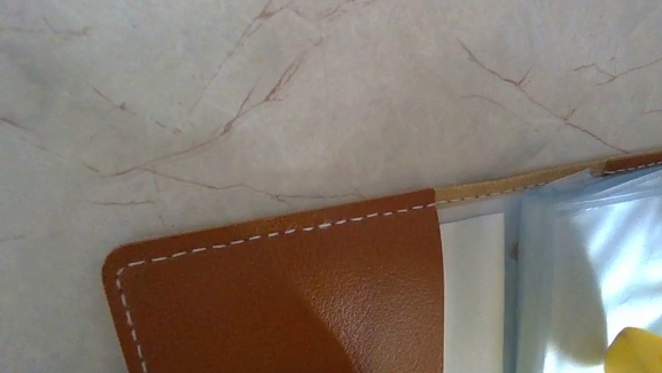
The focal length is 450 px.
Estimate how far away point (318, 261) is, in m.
0.082
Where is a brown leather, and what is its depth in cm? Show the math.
Location: (243, 319)
Edges: (129, 368), (442, 279)
Size in the image = sqrt((442 - 129)^2 + (368 - 279)^2) = 325 px
True size: about 6.0 cm
Depth = focal length * true size / size in the image = 450 * 6.0 / 325 = 8.3 cm
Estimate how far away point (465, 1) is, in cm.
7.9
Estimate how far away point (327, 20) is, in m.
0.072
